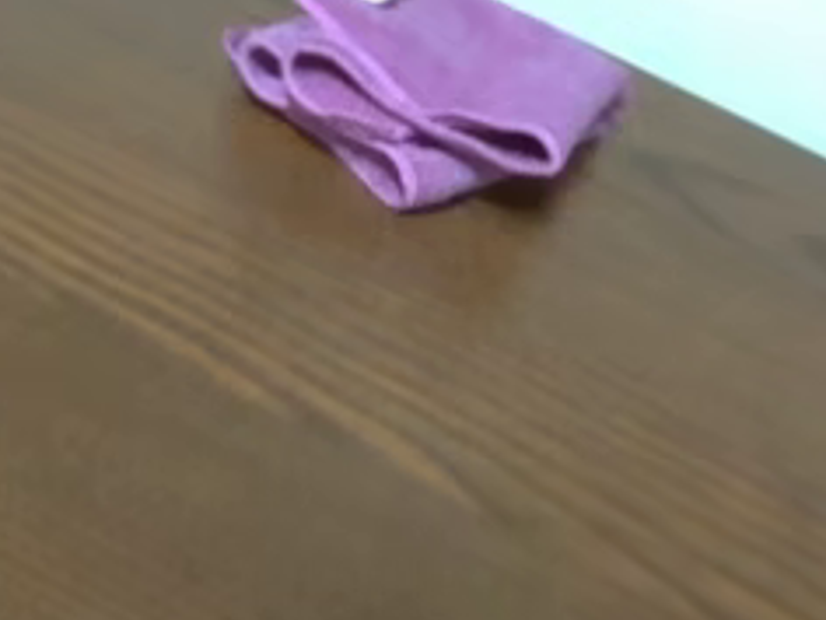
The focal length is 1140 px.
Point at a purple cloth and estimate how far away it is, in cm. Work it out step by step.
Location: (449, 96)
Edge pixels: (293, 21), (565, 165)
Apparent span = √((565 − 293)² + (165 − 21)²) = 308 px
Actual span ≈ 11.7 cm
Depth = focal length × actual span / apparent span = 1140 × 11.7 / 308 = 43.3 cm
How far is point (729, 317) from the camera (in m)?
0.452
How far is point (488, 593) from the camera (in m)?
0.309
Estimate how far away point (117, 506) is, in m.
0.288
